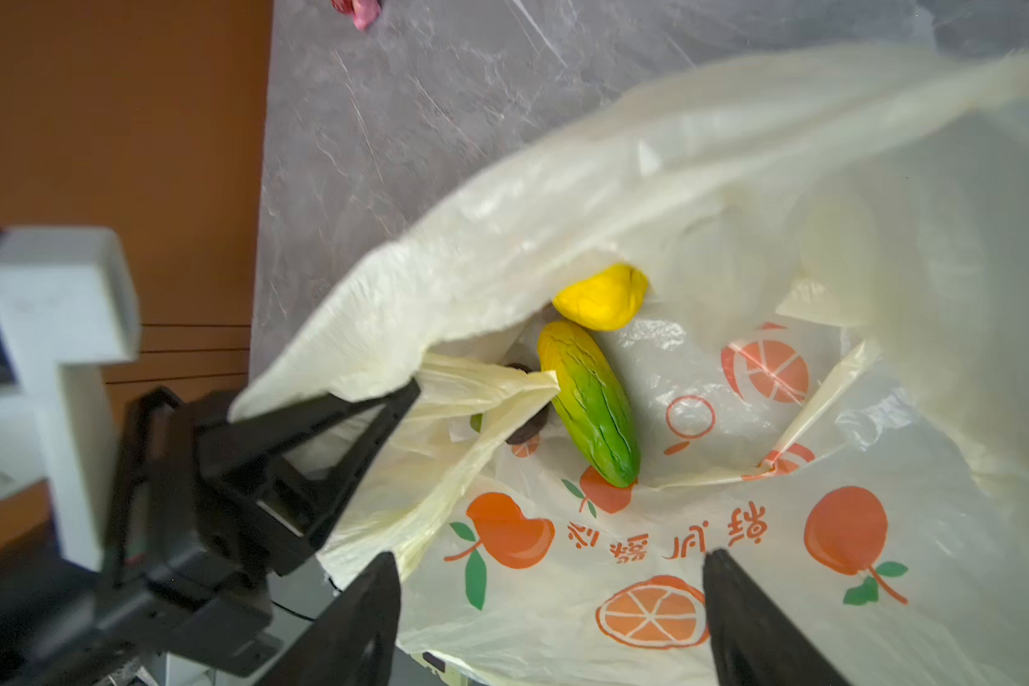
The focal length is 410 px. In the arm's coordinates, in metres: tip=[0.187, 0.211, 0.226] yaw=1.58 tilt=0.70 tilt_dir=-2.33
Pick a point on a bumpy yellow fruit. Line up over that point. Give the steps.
Bumpy yellow fruit: at (599, 303)
Spot straight below the gripper: (714, 412)
Error right in the image ≈ -0.062 m
Error up in the image ≈ 0.070 m
Image right, in the arm's axes = (cos(yaw), sin(yaw)) = (cos(1.58), sin(1.58)) = (-0.009, 1.000)
Image up, in the arm's axes = (-sin(yaw), cos(yaw)) = (-1.000, -0.009)
Move = error right · image right + error up · image up = -0.062 · (-0.009, 1.000) + 0.070 · (-1.000, -0.009) = (-0.069, -0.063) m
New position = tip + move = (0.187, 0.211) + (-0.069, -0.063) = (0.118, 0.148) m
Length of the move = √((-0.069)² + (-0.063)²) = 0.093 m
Lined up before the move (within 0.02 m)? 0.093 ≥ 0.02, so no
